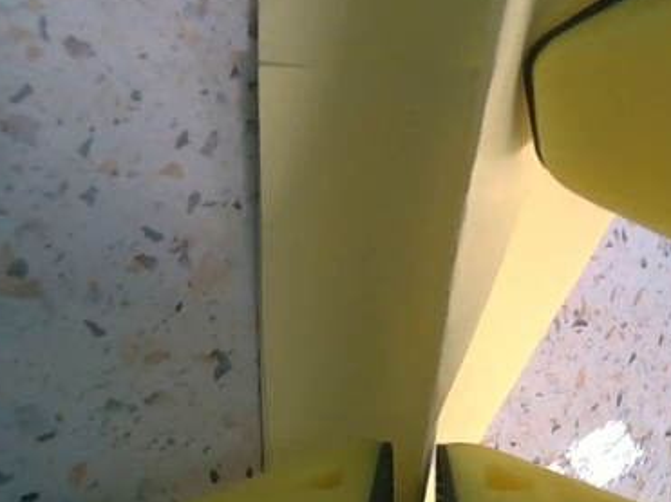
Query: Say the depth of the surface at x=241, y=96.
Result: 3.3 inches or so.
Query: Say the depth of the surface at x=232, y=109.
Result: 3.3 inches or so.
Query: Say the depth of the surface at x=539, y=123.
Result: 2.9 inches or so.
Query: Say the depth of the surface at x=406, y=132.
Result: 3.3 inches or so.
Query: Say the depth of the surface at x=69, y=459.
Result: 3.2 inches or so.
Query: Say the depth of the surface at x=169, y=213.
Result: 3.2 inches or so.
